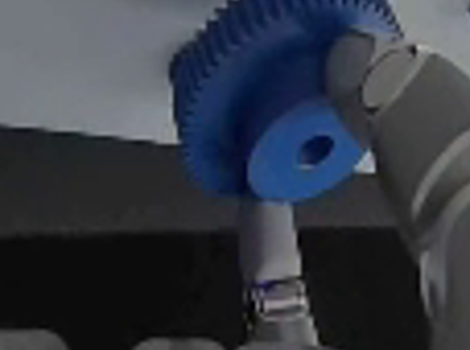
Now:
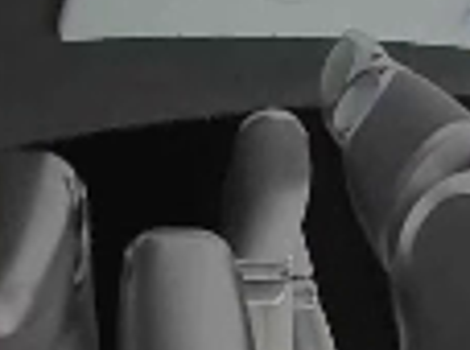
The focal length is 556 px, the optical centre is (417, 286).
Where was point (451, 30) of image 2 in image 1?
[123, 118]
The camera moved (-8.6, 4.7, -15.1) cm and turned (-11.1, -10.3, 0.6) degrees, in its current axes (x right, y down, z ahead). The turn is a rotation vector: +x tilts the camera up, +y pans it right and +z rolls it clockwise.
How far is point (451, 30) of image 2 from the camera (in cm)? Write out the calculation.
In image 1: (123, 118)
Lens distortion: too large to triangulate
Depth ≈ 31.6 cm
